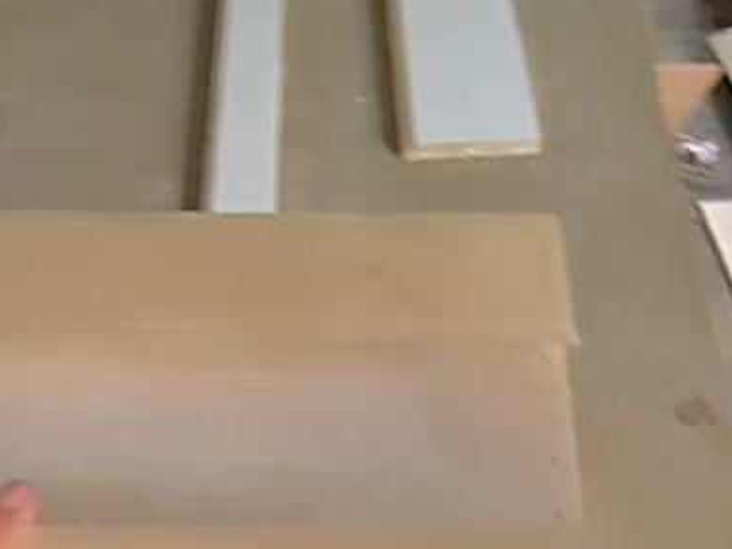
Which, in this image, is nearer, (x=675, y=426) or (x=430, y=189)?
(x=675, y=426)

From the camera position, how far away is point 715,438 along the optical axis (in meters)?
0.731

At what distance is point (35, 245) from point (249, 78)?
22.87 inches

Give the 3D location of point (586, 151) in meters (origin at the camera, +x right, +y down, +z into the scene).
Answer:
(0.190, -0.106, 0.921)

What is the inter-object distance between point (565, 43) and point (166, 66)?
380 mm

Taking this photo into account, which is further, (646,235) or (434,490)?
(646,235)

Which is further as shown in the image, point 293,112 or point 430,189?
point 293,112

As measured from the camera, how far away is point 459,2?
40.55 inches

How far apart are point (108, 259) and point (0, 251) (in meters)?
0.038

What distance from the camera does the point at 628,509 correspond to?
70.2cm

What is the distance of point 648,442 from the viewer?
72.5cm

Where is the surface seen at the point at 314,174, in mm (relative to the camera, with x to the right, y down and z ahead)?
(-42, -84, 907)

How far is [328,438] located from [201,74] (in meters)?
0.691

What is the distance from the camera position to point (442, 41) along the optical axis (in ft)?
3.270

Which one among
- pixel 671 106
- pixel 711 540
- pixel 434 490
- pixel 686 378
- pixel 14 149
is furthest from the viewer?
pixel 671 106

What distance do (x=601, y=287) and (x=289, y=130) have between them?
312 mm

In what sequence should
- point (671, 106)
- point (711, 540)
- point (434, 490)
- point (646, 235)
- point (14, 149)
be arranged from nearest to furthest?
point (434, 490) < point (711, 540) < point (646, 235) < point (14, 149) < point (671, 106)

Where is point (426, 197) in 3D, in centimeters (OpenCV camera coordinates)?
(4.9, -6.2, 87.1)

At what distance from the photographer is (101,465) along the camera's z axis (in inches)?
13.87

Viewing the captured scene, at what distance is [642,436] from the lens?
2.390ft

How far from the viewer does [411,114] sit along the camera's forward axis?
3.081 feet

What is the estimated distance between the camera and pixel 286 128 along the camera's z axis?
3.118ft

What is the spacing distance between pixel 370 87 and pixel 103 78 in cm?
23.9
